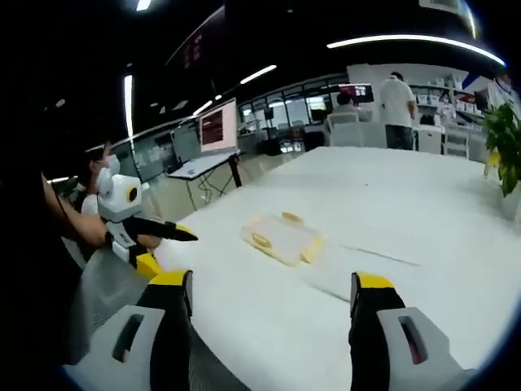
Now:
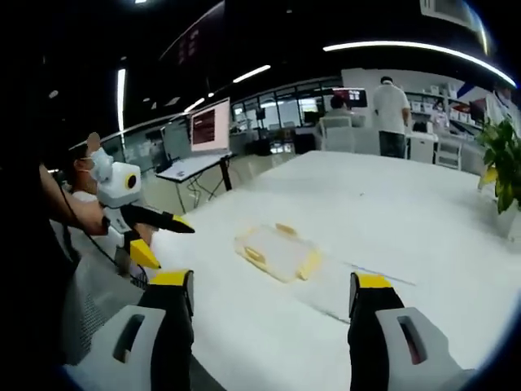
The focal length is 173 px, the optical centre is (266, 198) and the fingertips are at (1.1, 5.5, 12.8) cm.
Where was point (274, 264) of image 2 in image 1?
[280, 249]
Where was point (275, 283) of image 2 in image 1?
[280, 267]
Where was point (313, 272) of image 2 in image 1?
[316, 256]
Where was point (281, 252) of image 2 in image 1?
[287, 239]
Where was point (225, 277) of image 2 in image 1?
[233, 263]
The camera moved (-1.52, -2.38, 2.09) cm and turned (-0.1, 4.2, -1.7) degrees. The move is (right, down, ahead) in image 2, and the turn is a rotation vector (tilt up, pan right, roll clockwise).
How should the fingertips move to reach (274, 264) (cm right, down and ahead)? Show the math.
Match in image 1: (280, 249)
Lens distortion: too large to triangulate
Depth by eye ~ 31.8 cm
Right of the camera ~ 1.6 cm
Down from the camera ~ 12.8 cm
Offset = (right, down, depth) - fingertips = (1.6, 12.8, 31.8) - (1.1, 5.5, 12.8) = (0.5, 7.3, 19.0) cm
Between the fingers? no
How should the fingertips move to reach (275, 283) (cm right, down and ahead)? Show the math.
Match in image 1: (280, 267)
Lens distortion: too large to triangulate
Depth by eye ~ 27.5 cm
Right of the camera ~ 1.6 cm
Down from the camera ~ 14.9 cm
Offset = (right, down, depth) - fingertips = (1.6, 14.9, 27.5) - (1.1, 5.5, 12.8) = (0.5, 9.4, 14.7) cm
Between the fingers? no
